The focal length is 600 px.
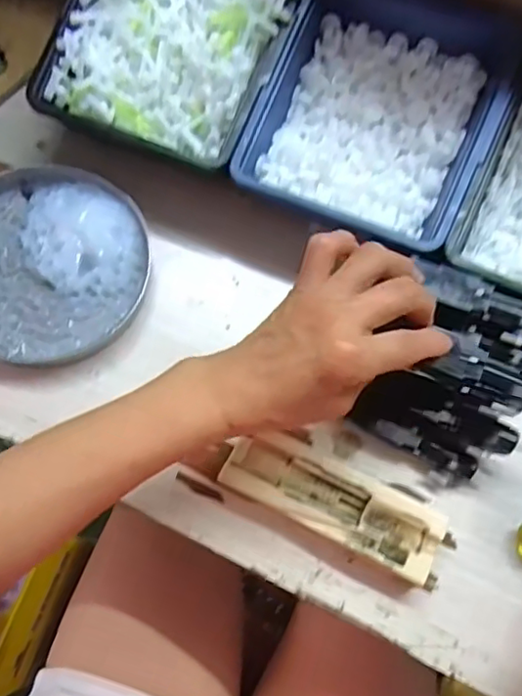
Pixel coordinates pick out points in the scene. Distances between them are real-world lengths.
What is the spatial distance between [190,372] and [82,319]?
0.14 meters

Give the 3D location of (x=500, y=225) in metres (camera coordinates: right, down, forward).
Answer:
(0.163, -0.081, 0.427)

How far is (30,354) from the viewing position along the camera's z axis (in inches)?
16.03

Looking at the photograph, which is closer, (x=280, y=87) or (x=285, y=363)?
(x=285, y=363)

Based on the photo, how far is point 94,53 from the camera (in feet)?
1.36

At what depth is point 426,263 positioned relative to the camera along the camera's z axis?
0.38m

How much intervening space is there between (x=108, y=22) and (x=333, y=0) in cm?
15.5

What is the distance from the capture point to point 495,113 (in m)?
0.41

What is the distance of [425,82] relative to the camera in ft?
1.45

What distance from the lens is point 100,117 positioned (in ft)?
1.35

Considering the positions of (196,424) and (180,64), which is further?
(180,64)

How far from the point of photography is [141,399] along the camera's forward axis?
310 mm

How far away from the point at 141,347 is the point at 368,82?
24.1 centimetres

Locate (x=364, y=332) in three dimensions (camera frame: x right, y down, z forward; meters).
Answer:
(0.050, -0.006, 0.297)

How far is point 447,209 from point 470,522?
200mm

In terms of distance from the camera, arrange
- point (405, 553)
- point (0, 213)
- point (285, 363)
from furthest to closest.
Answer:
point (0, 213), point (405, 553), point (285, 363)

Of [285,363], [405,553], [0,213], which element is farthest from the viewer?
[0,213]

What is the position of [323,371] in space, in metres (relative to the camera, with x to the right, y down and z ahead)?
(0.029, 0.012, 0.287)

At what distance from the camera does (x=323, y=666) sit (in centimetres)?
44.2

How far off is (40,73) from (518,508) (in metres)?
0.42

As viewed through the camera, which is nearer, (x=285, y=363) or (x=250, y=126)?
(x=285, y=363)

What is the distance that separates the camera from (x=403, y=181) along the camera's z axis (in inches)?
16.81

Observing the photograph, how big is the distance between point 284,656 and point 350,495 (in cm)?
19.8
